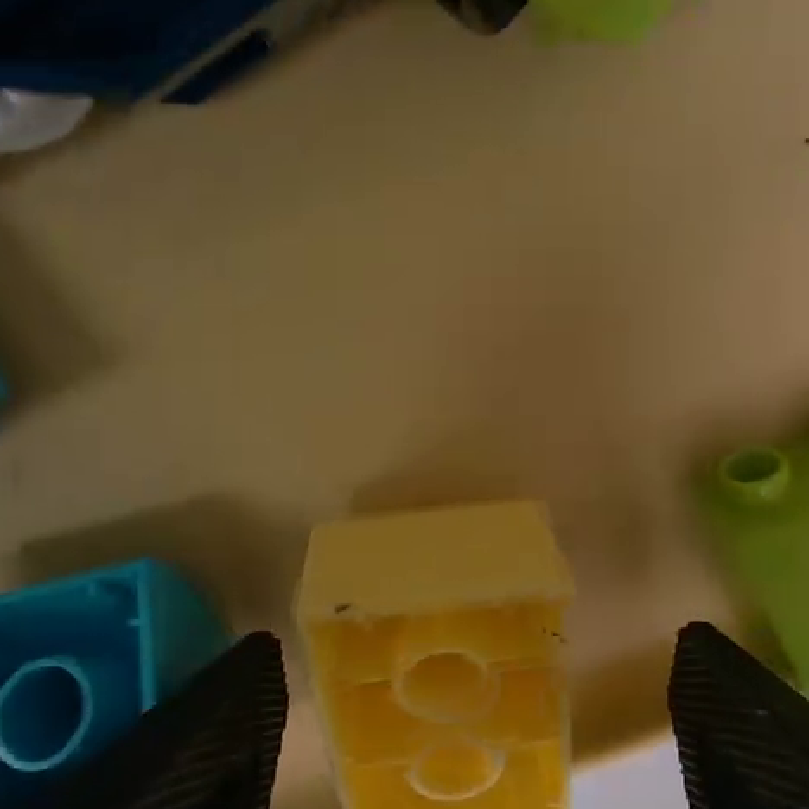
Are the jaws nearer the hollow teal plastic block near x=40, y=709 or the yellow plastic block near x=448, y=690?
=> The yellow plastic block.
